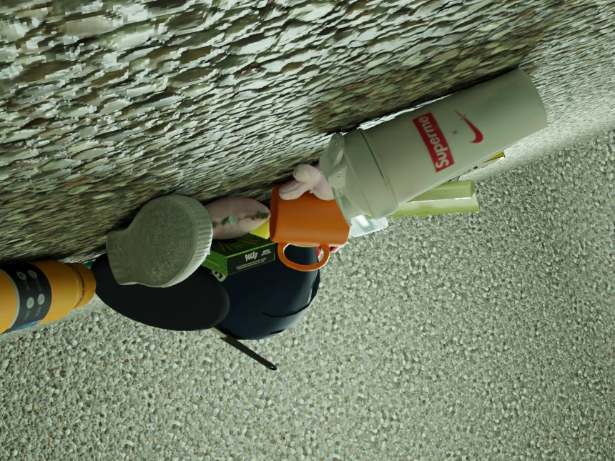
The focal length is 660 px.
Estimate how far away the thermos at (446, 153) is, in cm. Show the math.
Opposite edges: (331, 186), (545, 109)
Actual size parallel to the image plane ~ 23.0 cm
Apparent size = sqrt((545 - 331)**2 + (186 - 109)**2) = 227 px
Depth = focal length * actual size / apparent size = 660 * 23.0 / 227 = 66.9 cm
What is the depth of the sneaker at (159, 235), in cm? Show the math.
Opposite edges: (106, 239), (212, 239)
Actual size parallel to the image plane ~ 11.7 cm
Apparent size = 212 - 106 = 106 px
Depth = focal length * actual size / apparent size = 660 * 11.7 / 106 = 72.8 cm
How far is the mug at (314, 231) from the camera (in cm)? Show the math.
Opposite edges: (309, 192), (309, 271)
Actual size parallel to the image plane ~ 10.4 cm
Apparent size = 271 - 192 = 79 px
Depth = focal length * actual size / apparent size = 660 * 10.4 / 79 = 86.9 cm
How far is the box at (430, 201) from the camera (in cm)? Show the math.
Opposite edges: (390, 215), (478, 205)
Actual size parallel to the image plane ~ 13.6 cm
Apparent size = sqrt((478 - 390)**2 + (215 - 205)**2) = 89 px
Depth = focal length * actual size / apparent size = 660 * 13.6 / 89 = 100.9 cm
